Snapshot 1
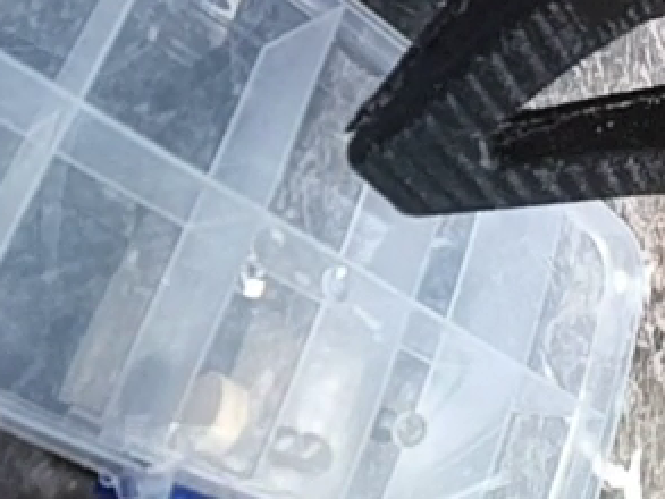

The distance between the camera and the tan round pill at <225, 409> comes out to 10.0cm.
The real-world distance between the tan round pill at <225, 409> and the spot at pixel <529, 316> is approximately 6.6cm.
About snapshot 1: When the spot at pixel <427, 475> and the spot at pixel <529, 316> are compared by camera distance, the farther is the spot at pixel <529, 316>.
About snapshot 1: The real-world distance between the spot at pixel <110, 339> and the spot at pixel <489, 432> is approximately 6.8cm.
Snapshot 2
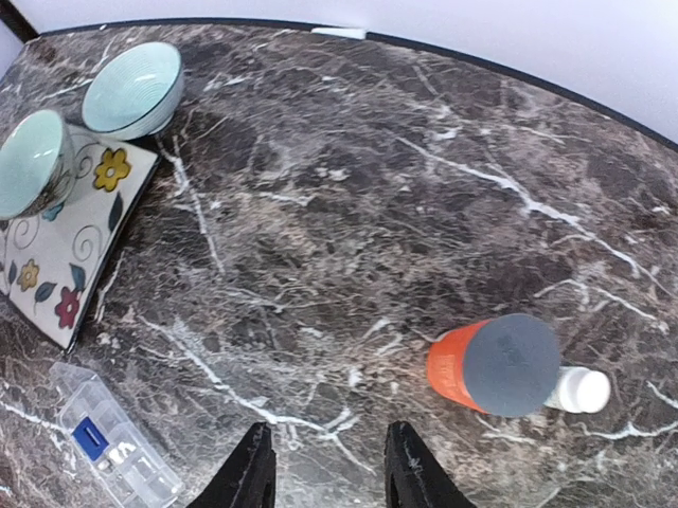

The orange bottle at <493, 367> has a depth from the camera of 15.3cm.
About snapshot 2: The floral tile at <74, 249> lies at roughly 29.5cm from the camera.
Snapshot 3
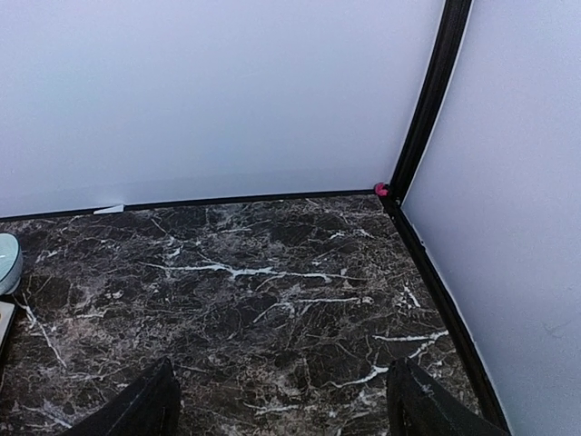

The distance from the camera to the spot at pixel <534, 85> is 28.3cm.
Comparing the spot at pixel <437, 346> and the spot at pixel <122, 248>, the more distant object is the spot at pixel <122, 248>.
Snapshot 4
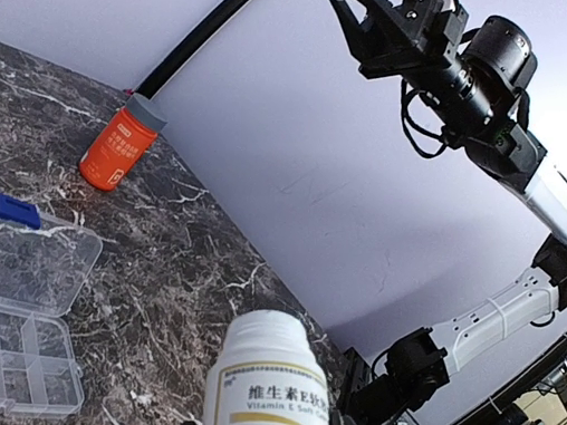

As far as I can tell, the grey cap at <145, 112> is 37.1cm from the camera.
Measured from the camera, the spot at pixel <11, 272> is 18.2cm away.
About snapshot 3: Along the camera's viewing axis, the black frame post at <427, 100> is 47.6cm out.
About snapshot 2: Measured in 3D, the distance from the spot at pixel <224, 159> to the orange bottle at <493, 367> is 27.5cm.
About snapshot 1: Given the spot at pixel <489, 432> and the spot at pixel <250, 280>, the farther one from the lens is the spot at pixel <489, 432>.
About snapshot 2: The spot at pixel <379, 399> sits 25.4cm from the camera.
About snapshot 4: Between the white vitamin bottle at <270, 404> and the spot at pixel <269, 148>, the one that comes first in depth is the white vitamin bottle at <270, 404>.
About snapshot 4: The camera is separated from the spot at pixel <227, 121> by 79.1cm.
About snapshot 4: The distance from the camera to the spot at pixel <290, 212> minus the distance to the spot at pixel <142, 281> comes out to 40.8cm.
